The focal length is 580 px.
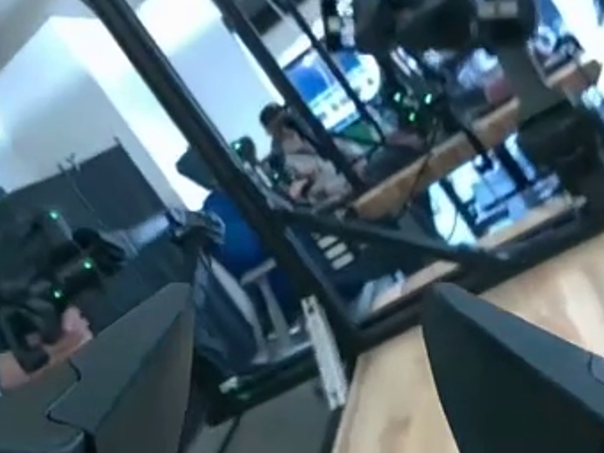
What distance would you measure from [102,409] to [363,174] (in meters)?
1.975

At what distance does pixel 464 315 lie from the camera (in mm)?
90

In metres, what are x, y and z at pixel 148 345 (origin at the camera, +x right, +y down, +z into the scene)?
(-0.021, 0.016, 0.078)

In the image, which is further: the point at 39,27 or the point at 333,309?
the point at 39,27

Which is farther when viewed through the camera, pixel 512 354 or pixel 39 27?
pixel 39 27

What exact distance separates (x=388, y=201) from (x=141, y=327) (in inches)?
71.48

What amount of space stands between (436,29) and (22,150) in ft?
14.406

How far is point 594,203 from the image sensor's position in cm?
68.5

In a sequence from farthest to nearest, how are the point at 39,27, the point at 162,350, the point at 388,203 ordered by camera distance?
1. the point at 39,27
2. the point at 388,203
3. the point at 162,350

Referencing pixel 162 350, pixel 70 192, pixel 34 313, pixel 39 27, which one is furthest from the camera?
pixel 39 27

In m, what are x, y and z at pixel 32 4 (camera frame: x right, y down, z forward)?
(-1.907, -1.573, 3.933)

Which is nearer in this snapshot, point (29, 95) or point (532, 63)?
point (532, 63)

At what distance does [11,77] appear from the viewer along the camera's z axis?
4.106 meters

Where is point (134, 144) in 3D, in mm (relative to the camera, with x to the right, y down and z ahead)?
(-1201, -583, 4041)

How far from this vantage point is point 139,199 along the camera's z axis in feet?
12.413

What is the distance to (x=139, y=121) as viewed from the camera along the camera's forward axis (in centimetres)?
402.2

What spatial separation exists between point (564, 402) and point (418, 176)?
5.925 feet

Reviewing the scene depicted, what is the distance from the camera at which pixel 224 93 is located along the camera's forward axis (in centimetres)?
436.7

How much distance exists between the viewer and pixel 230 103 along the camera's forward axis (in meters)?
4.374

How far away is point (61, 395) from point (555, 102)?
672mm

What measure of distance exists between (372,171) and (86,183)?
2193 millimetres

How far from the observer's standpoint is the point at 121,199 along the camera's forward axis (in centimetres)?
367.1

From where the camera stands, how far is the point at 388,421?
24.03 inches
